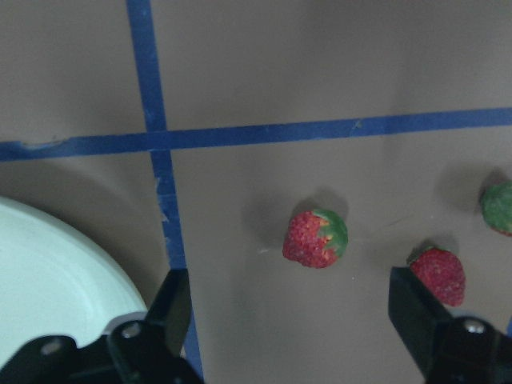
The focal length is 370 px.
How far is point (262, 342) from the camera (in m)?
0.254
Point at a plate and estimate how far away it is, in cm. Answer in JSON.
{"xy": [62, 287], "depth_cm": 20.6}
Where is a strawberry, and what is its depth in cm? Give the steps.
Location: (317, 236)
Opposite edges: (288, 230), (346, 246)
Size in pixels = √((346 - 288)² + (246 - 230)²) = 60 px
Real size ≈ 3.1 cm
Depth = focal length · real size / size in pixels = 370 · 3.1 / 60 = 19.1 cm
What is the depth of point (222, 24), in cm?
16.0
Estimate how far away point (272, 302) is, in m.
0.238
